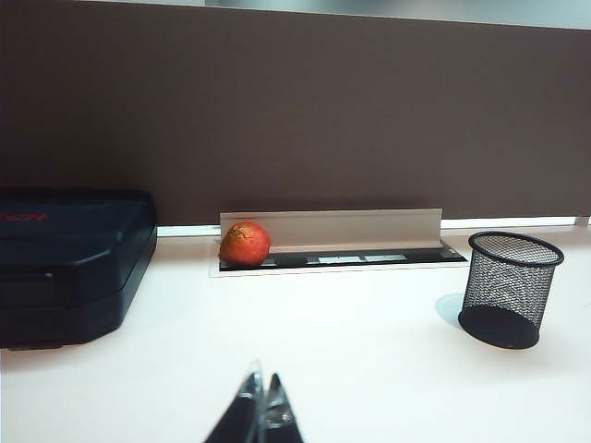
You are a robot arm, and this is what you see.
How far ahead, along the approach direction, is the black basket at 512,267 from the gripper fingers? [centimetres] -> 27.5 cm
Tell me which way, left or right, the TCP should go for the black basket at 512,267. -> right
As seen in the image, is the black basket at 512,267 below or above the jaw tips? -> above
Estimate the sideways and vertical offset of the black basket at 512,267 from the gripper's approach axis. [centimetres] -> right 20.9 cm, then down 15.7 cm
